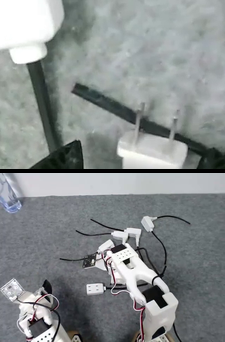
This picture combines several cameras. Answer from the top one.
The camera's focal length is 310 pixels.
Distance of the plug near x=152, y=160 from the lens?
A: 3.5 centimeters
B: 2.0 centimeters
C: 6.2 centimeters
D: 10.8 centimeters
-> D
What's the distance to the spot at x=11, y=15 from the camera position?
A: 8.7 centimeters
B: 5.4 centimeters
-> A
Quick one: depth of the spot at x=188, y=146?
A: 12.2 centimeters
B: 7.7 centimeters
C: 30.2 centimeters
D: 19.2 centimeters
-> A
